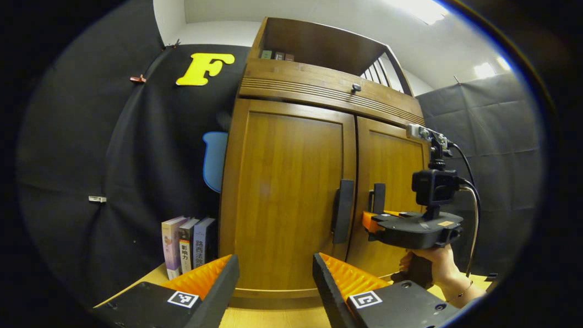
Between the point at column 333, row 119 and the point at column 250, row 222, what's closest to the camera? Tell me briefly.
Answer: Going with the point at column 250, row 222.
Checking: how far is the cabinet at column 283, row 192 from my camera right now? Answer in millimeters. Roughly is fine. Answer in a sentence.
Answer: The depth is 349mm.
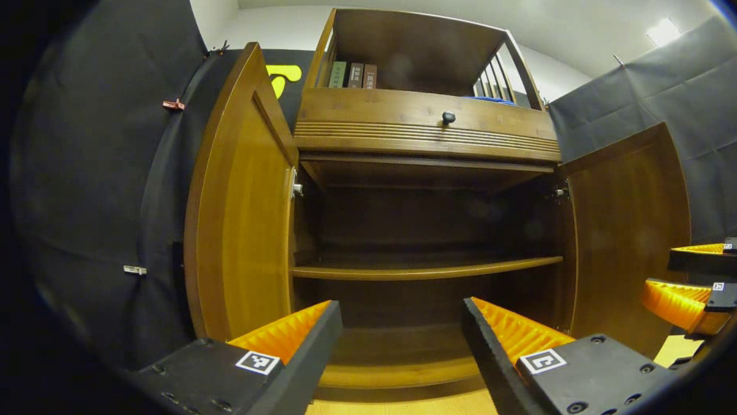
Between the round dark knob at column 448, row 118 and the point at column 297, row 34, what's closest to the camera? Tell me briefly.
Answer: Going with the round dark knob at column 448, row 118.
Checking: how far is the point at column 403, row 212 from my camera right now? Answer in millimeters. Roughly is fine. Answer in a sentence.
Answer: The depth is 735mm.
